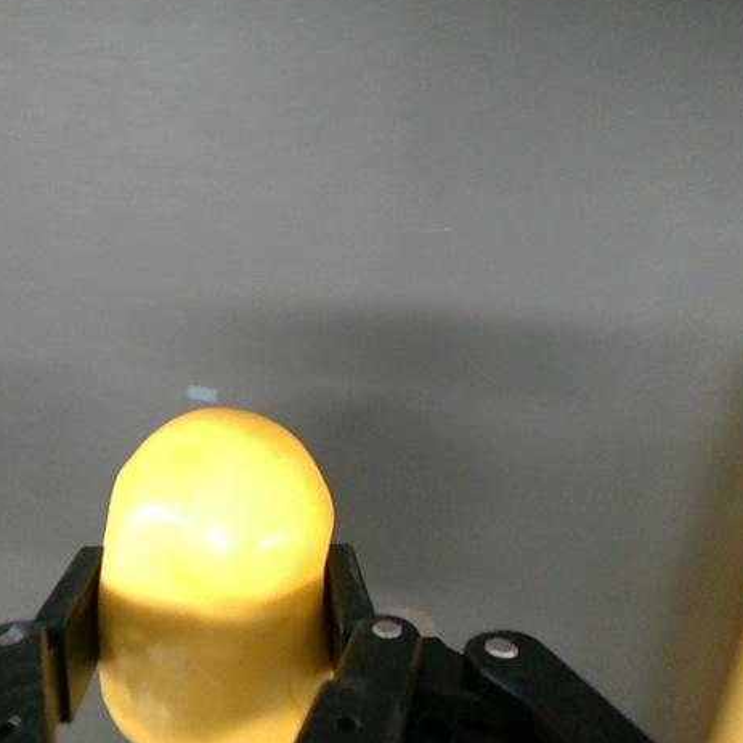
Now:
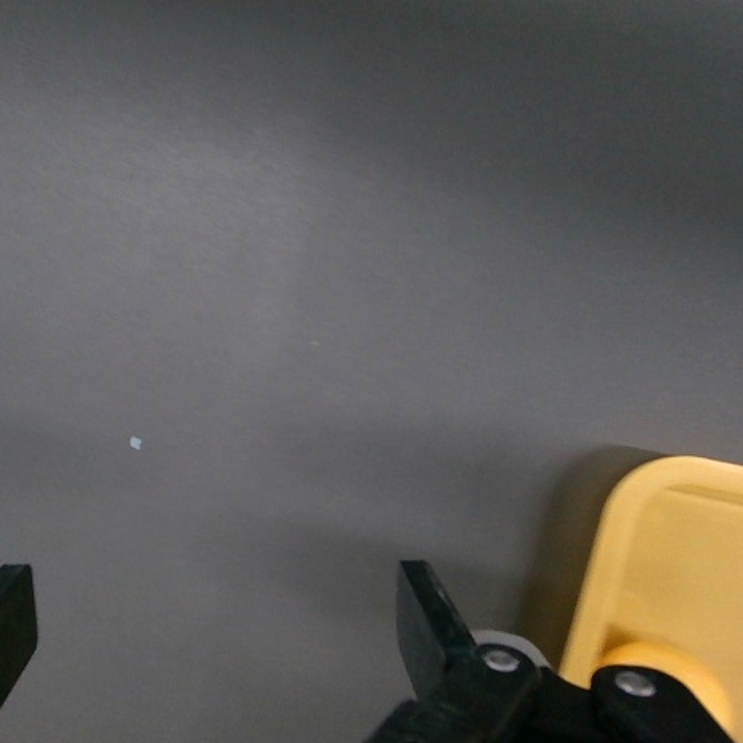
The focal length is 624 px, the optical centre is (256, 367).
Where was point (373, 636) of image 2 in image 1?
[511, 583]
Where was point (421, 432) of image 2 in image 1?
[566, 331]
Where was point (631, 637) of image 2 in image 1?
out of view
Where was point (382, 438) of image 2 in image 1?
[517, 345]
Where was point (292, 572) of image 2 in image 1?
[410, 523]
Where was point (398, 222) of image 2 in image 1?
[531, 45]
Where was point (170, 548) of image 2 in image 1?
hidden
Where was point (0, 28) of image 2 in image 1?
out of view
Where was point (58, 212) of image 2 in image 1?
[38, 81]
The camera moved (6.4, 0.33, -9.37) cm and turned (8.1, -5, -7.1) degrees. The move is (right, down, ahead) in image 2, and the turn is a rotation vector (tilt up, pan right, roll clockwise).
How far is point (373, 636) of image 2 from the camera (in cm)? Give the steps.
In image 1: (511, 583)
Lens distortion: small
Corrected for the turn = (511, 583) rotated by (-8.1, 5, 7.1) degrees = (559, 737)
Parallax in x = 559 − 373 = 186 px
Pixels from centre = 559 − 256 = 303 px
Depth = (focal length × move right − pixels from centre × move ahead) ÷ parallax = (624 × 6.4 − 303 × (-9.37)) ÷ 186 = (3993.6 − (-2839.11)) ÷ 186 = 6832.71 ÷ 186 = 36.7 cm
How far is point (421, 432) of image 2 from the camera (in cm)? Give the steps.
In image 1: (566, 331)
Lens distortion: small
Corrected for the turn = (566, 331) rotated by (-8.1, 5, 7.1) degrees = (636, 464)
Parallax in x = 636 − 421 = 215 px
Pixels from centre = 636 − 256 = 380 px
Depth = (focal length × move right − pixels from centre × move ahead) ÷ parallax = (624 × 6.4 − 380 × (-9.37)) ÷ 215 = (3993.6 − (-3560.6)) ÷ 215 = 7554.2 ÷ 215 = 35.1 cm
